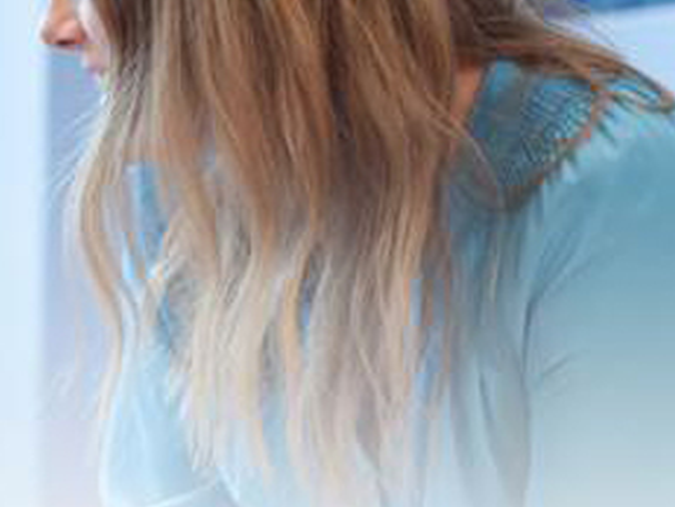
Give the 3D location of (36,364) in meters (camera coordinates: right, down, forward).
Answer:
(-0.25, 0.09, 2.77)

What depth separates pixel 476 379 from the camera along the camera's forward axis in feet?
4.56

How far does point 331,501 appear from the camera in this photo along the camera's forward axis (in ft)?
4.68

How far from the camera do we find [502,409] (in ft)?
4.58

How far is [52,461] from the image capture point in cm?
279

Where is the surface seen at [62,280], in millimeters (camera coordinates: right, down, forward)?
(-224, 22, 2771)

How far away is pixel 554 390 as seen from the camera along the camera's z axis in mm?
1350

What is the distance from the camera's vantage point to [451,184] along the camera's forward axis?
1.37m

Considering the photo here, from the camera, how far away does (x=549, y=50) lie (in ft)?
4.68

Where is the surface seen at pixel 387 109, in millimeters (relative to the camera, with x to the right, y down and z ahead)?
(19, -57, 1353)

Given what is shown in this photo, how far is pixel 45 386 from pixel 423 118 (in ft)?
4.75

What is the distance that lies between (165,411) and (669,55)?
1050 mm

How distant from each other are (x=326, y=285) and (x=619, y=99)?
0.46 ft

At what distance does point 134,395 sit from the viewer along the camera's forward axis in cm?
159

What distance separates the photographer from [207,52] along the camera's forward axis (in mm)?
1349
